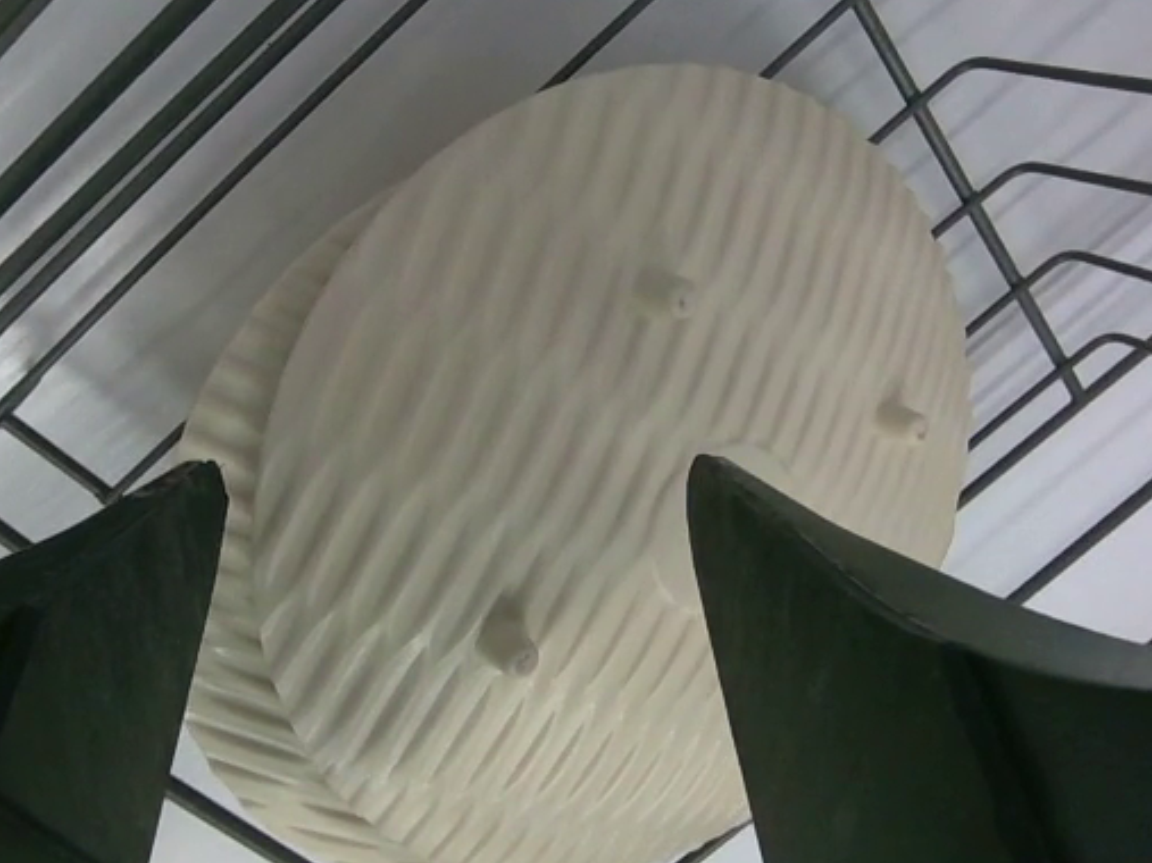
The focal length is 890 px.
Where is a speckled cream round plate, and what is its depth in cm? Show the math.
Position in the image: (664, 264)
Endpoints: (279, 829), (868, 146)
Span in the image = sqrt((868 - 279)^2 + (829 - 146)^2) = 902 px
Physical span ≈ 18.5 cm
Depth = focal length * physical span / span in the image = 890 * 18.5 / 902 = 18.3 cm
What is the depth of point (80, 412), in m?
0.208
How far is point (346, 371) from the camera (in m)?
0.154
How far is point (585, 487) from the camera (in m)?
0.166
